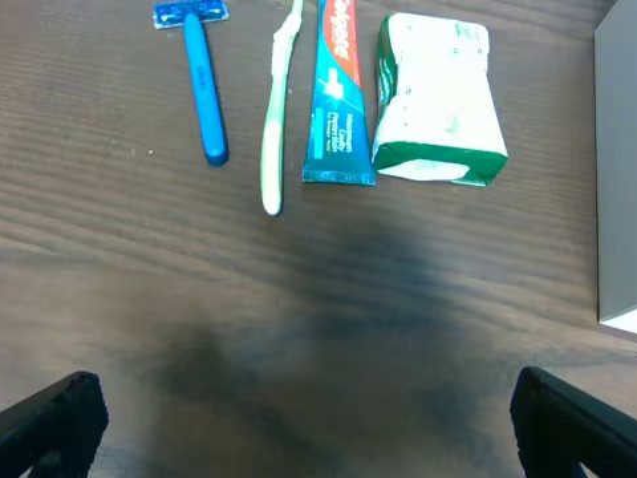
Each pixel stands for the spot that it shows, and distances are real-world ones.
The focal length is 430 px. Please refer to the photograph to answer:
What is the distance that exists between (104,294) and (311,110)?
0.135 metres

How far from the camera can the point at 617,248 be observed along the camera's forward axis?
19.0 cm

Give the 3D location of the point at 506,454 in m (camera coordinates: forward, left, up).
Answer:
(0.161, -0.069, -0.080)

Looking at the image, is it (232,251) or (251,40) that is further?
(251,40)

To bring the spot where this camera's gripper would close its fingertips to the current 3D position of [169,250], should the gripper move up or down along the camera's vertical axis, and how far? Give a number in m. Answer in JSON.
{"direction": "up", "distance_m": 0.029}

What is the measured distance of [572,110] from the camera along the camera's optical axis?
0.239m

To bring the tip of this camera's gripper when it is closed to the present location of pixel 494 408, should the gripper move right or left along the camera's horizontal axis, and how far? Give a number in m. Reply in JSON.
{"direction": "right", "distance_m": 0.073}

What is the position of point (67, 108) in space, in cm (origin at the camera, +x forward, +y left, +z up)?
(21.9, 13.2, 6.9)

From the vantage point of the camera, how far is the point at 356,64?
0.227 metres

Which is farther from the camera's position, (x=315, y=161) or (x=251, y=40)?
(x=251, y=40)

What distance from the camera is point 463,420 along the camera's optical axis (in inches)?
6.52

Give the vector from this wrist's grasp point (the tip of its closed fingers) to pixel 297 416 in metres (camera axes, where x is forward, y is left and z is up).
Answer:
(0.067, 0.002, -0.033)

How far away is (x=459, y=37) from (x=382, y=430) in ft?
0.605

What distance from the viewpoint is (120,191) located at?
19.9 centimetres

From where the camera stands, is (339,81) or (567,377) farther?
(339,81)

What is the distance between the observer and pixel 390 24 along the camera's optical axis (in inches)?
8.58

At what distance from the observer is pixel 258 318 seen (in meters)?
0.177

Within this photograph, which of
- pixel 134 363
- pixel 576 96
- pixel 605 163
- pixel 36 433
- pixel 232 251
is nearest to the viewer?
pixel 36 433

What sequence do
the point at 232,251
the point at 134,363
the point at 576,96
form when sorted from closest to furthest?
the point at 134,363 → the point at 232,251 → the point at 576,96

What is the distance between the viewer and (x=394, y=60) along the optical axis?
0.207 metres

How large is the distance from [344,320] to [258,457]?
0.061 metres

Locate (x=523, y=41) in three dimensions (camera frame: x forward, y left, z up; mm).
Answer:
(261, -122, 117)

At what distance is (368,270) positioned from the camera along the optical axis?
190 millimetres

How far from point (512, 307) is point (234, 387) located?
12.1 centimetres

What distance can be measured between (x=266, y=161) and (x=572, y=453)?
167 mm

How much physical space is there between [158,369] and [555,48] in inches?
10.90

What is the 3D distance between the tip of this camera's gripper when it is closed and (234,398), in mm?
78
